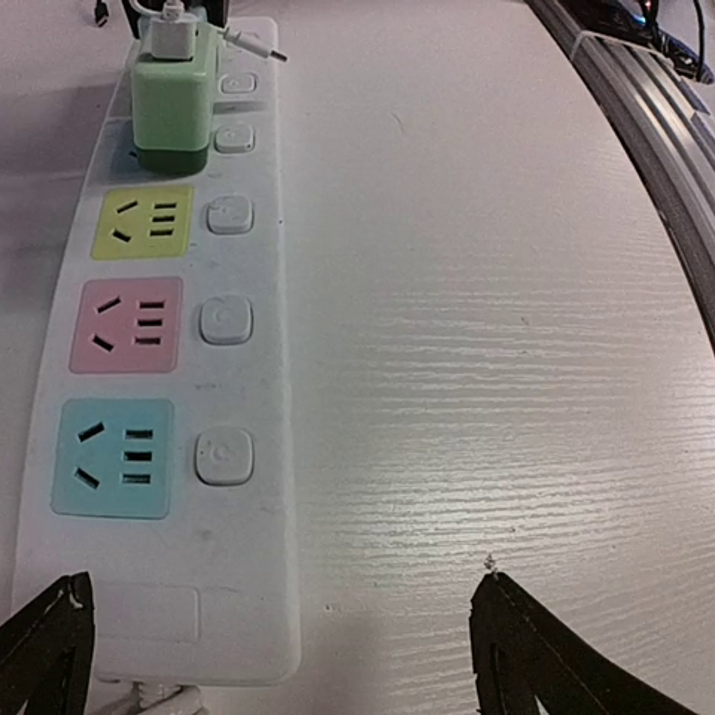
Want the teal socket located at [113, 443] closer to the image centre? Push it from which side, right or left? left
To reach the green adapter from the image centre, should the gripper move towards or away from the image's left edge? towards
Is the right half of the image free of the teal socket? yes
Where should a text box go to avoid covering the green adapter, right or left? right
